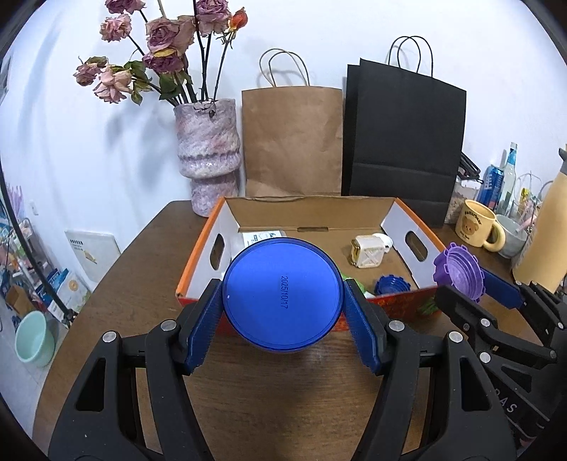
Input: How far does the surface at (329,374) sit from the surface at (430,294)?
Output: They're about 13.9 cm apart.
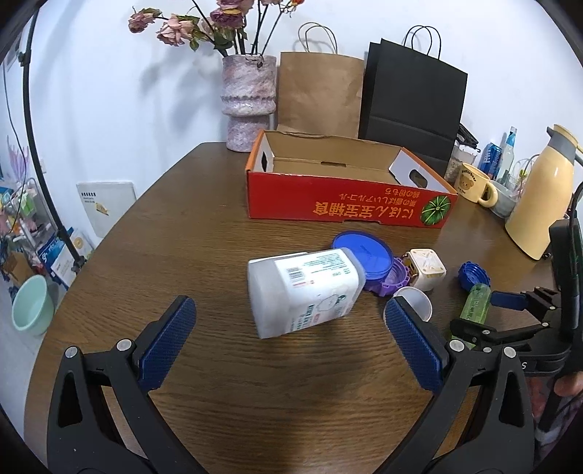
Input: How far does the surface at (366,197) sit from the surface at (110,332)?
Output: They're about 33.6 cm apart.
